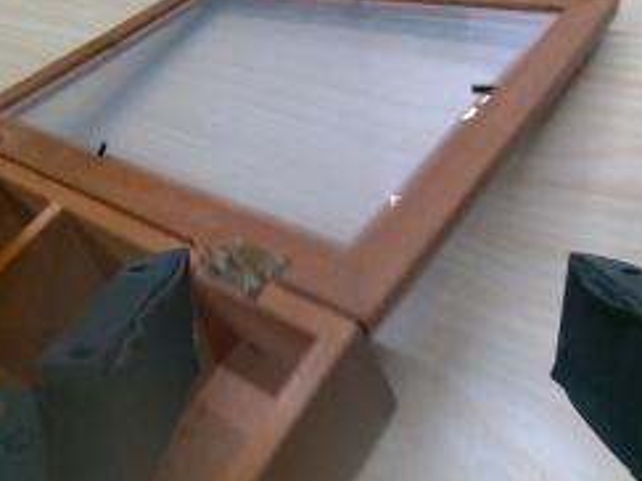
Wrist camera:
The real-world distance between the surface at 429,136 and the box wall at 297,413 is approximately 15.4 centimetres.
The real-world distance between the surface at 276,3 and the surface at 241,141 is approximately 12.6 centimetres.
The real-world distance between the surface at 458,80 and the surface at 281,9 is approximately 14.4 centimetres.
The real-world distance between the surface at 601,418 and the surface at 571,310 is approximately 1.7 centimetres.
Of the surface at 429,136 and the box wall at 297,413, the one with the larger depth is the surface at 429,136.
